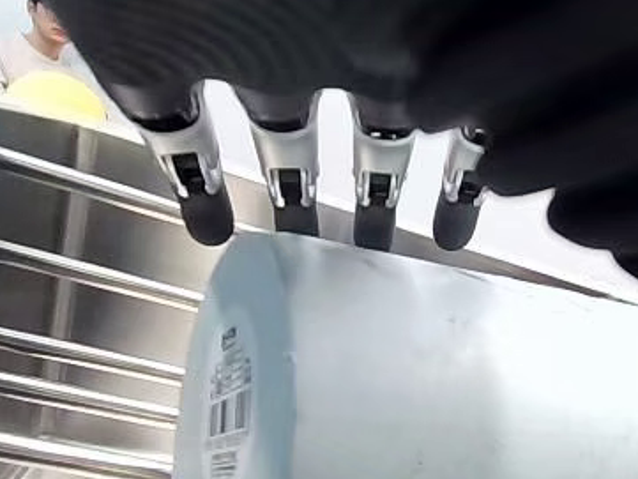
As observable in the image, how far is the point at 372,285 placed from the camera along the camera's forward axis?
0.410ft

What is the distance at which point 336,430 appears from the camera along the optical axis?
99 millimetres

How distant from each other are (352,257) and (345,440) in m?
0.048

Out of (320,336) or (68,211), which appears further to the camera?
(68,211)

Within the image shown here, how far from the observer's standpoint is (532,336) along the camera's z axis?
0.110 metres

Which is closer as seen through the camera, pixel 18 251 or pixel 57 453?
pixel 57 453

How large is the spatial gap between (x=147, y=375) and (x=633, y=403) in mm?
263

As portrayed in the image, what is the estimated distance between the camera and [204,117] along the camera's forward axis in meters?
0.139

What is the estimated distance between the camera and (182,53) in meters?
0.100

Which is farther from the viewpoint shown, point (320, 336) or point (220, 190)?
point (220, 190)

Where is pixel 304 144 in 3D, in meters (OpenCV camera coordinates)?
(-0.003, -0.025, 0.149)

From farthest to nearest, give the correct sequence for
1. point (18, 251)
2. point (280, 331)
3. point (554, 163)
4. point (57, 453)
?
point (18, 251) > point (57, 453) > point (280, 331) > point (554, 163)

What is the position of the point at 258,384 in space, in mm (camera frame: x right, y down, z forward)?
(-14, 34, 126)

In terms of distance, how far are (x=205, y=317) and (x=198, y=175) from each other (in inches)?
1.92

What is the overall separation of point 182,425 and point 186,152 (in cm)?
9.3

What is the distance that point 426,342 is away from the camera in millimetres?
108

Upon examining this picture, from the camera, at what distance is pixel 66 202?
30.3cm

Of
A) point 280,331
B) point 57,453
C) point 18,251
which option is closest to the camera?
point 280,331

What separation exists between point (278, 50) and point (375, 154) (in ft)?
0.199

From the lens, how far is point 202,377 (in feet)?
0.606

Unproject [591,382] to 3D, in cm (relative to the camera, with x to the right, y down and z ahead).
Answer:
(6.1, 3.2, 10.8)

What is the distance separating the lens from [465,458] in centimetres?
9.8
